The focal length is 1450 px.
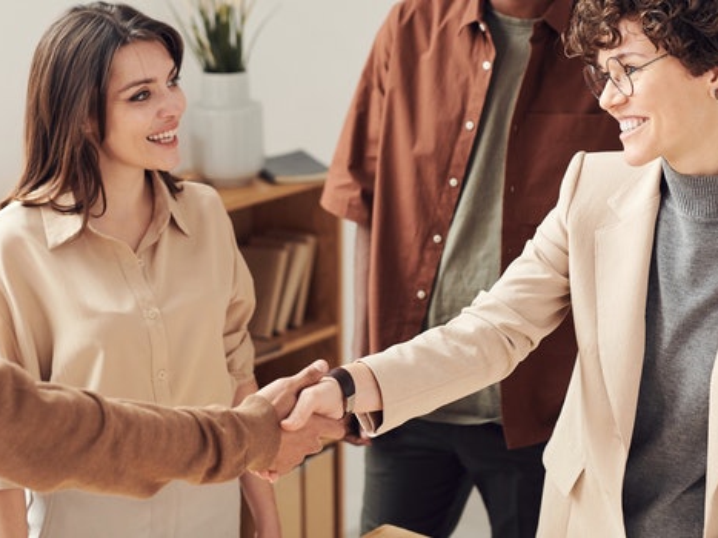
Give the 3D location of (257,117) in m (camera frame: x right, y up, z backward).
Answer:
(-0.27, 0.40, -3.80)

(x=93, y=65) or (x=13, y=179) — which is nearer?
(x=93, y=65)

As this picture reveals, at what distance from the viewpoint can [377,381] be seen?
2446 millimetres

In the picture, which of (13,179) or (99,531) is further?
(13,179)

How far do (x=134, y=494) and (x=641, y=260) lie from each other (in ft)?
2.92

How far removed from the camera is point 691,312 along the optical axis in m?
2.28

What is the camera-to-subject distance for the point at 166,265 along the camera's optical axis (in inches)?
102

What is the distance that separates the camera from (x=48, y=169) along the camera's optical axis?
8.39 ft

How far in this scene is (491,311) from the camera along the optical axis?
8.22 ft

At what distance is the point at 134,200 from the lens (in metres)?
2.61

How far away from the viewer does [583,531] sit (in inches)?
93.0

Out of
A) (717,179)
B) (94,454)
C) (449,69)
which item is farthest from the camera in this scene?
(449,69)

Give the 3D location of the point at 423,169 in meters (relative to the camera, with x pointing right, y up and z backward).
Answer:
(0.13, 0.21, -3.02)

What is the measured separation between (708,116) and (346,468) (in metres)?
2.77

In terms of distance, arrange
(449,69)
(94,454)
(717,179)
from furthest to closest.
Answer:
(449,69) > (717,179) > (94,454)

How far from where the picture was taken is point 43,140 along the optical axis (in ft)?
8.41

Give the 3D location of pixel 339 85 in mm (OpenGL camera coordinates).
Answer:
(-63, 575, -4557)

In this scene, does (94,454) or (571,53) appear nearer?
(94,454)

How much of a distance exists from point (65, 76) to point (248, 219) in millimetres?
1508

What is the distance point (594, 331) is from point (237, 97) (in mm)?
1665

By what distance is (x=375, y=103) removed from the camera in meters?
3.11

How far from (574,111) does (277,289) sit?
46.8 inches

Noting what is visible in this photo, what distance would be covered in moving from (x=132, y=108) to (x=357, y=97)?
0.72 m
